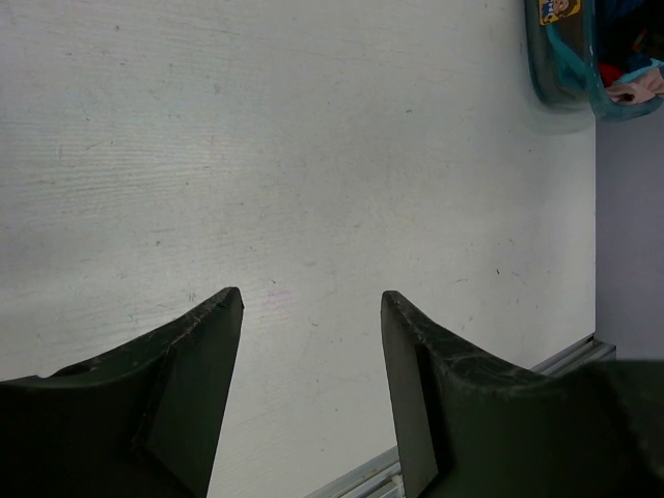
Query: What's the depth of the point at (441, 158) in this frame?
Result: 16.9 inches
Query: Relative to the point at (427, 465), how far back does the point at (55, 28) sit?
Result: 6.1 inches
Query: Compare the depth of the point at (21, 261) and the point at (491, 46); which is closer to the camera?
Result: the point at (21, 261)
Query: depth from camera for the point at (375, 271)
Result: 15.3 inches
